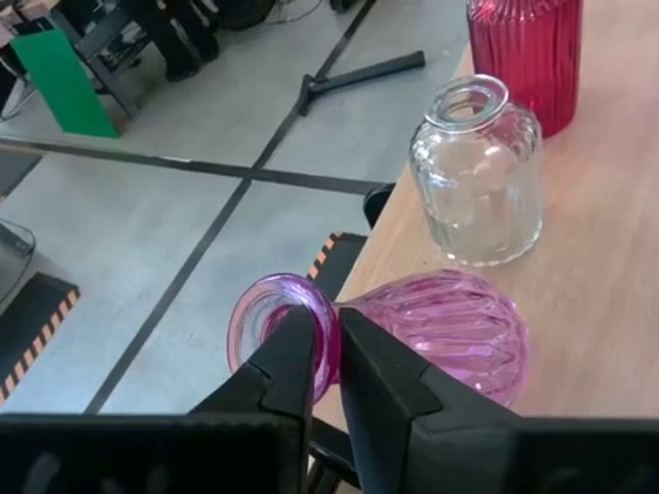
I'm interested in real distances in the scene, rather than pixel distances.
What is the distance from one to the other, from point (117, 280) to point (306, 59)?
5.462 ft

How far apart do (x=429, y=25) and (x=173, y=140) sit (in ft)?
5.21

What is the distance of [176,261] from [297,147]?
785 mm

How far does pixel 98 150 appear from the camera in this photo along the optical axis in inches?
116.89

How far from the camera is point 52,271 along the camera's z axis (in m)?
2.29

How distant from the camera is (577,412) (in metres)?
0.20

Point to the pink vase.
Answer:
(452,336)

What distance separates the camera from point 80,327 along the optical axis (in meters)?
1.92

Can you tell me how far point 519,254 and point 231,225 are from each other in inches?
70.94

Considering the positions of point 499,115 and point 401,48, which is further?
point 401,48

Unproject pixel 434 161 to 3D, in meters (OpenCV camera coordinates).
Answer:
(0.049, -0.041, 0.216)

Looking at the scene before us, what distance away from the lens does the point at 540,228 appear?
25.5 centimetres

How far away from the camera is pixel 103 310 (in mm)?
1941

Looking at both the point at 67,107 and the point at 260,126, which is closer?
the point at 260,126

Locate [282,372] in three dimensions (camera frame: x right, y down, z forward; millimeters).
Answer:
(-8, 20, 70)

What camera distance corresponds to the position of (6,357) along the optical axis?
196.4cm

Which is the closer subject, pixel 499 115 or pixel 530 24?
pixel 499 115

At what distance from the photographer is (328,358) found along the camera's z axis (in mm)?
95
